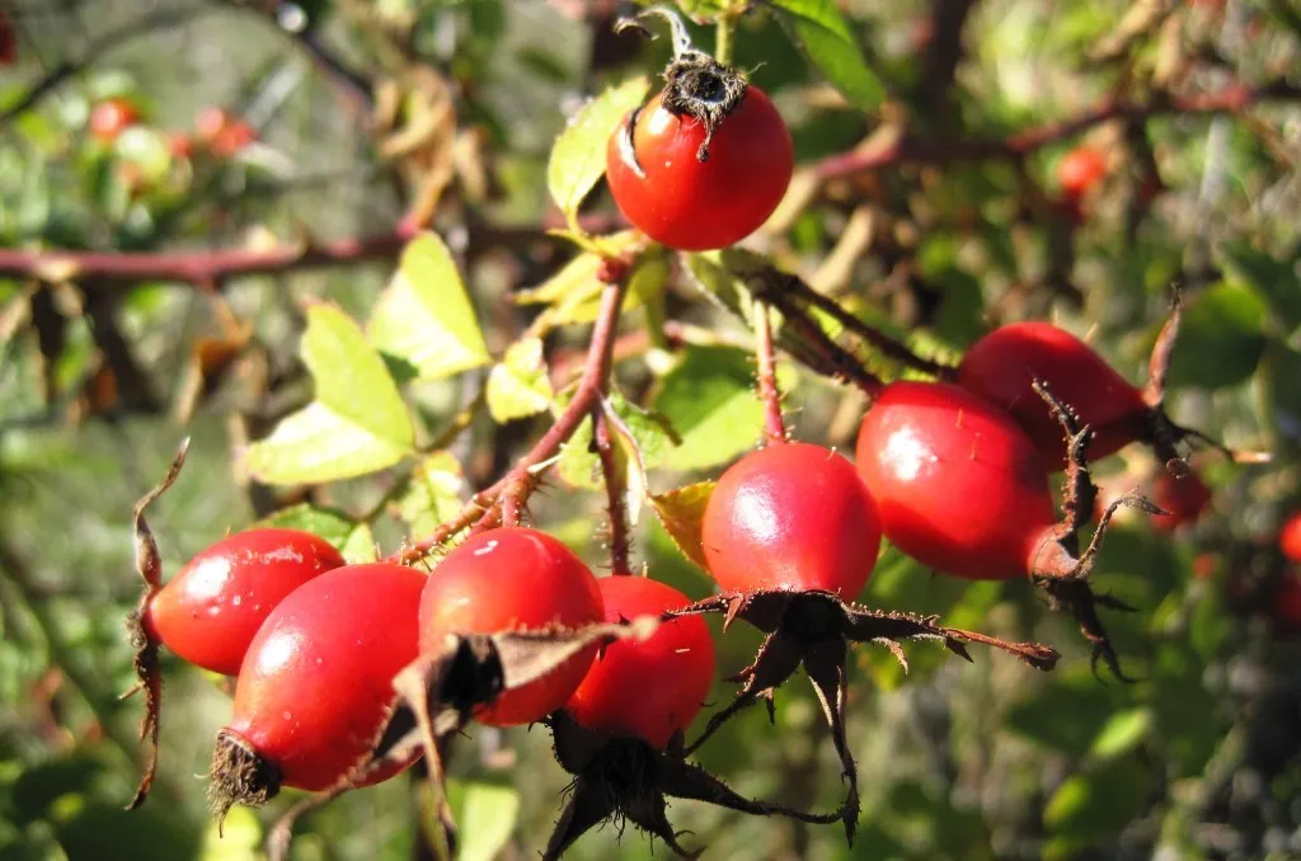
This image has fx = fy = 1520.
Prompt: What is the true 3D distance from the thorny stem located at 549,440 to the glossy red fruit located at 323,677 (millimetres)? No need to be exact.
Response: approximately 25mm

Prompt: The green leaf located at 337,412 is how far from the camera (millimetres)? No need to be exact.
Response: approximately 128mm

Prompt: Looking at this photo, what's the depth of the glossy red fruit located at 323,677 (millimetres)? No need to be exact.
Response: approximately 91mm

